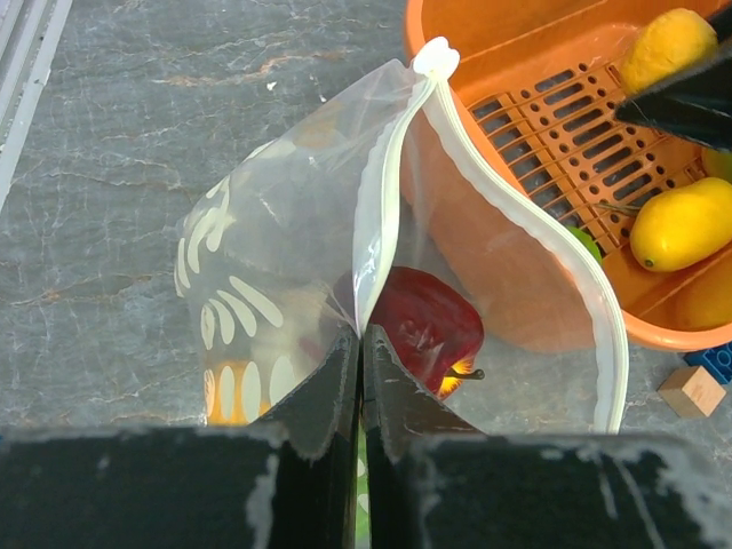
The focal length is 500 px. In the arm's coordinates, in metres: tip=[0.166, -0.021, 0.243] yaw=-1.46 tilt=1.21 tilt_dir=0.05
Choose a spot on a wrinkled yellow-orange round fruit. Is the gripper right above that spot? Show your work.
Wrinkled yellow-orange round fruit: at (675, 42)
Going straight down, the gripper lands at: (361, 337)
Gap right in the image ≈ 0.214 m
Gap up in the image ≈ 0.211 m
Image right, in the arm's axes = (cos(yaw), sin(yaw)) = (cos(-1.46), sin(-1.46)) = (0.111, -0.994)
Image up, in the arm's axes = (-sin(yaw), cos(yaw)) = (0.994, 0.111)
Move = gap right * image right + gap up * image up = 0.214 * (0.111, -0.994) + 0.211 * (0.994, 0.111) = (0.233, -0.189) m
Target = tip + move = (0.166, -0.021) + (0.233, -0.189) = (0.399, -0.210) m
Distance to move = sqrt(0.233^2 + (-0.189)^2) = 0.300 m
Lined up (within 0.02 m)? 0.300 >= 0.02, so no
